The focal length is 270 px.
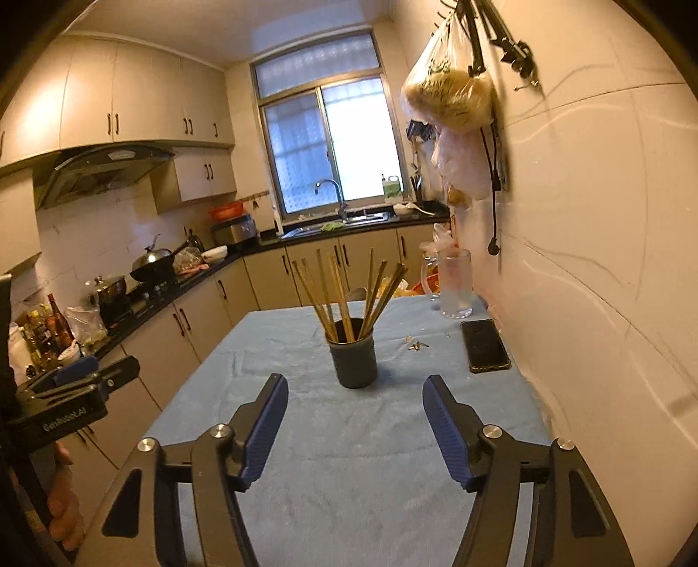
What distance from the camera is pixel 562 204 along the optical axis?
34.3 centimetres

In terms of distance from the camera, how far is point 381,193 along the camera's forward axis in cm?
208.7

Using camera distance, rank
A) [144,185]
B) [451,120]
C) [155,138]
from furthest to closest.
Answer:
[144,185] > [155,138] > [451,120]

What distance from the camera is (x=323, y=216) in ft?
7.001

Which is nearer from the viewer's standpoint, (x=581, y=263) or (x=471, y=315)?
(x=581, y=263)

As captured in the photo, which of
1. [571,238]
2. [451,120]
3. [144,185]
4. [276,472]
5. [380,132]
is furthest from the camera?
[380,132]

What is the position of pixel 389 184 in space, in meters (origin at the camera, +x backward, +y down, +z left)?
(-1.962, -0.984, -0.281)

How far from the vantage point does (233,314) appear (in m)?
1.650

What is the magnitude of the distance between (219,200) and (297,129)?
97.7 centimetres

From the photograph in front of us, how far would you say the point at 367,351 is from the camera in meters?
0.431

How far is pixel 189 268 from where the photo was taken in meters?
1.503

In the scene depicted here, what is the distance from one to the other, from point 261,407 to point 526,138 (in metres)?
0.636

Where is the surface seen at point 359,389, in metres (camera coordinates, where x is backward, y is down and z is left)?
(-0.450, 0.141, -0.010)

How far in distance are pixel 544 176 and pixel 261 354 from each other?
730 millimetres

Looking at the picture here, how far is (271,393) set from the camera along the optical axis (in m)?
0.104

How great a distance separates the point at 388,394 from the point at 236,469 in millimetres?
384

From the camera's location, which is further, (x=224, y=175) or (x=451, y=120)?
(x=224, y=175)

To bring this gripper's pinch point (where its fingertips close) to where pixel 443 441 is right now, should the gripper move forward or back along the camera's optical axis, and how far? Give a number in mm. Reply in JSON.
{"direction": "back", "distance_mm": 38}

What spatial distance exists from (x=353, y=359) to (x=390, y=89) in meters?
2.206

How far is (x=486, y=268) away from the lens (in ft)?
2.999

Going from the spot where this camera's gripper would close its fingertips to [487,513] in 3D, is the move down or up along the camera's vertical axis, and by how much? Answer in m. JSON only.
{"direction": "down", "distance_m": 0.016}

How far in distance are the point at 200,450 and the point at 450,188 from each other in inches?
50.29

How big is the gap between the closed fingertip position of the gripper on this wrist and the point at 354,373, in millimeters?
320

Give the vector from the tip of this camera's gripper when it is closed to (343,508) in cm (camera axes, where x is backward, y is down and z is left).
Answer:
(-12.5, 20.1, 1.3)

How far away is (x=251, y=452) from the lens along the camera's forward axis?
0.075m

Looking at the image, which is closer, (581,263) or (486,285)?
(581,263)

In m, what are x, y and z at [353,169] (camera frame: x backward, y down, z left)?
(-2.031, -1.162, 0.003)
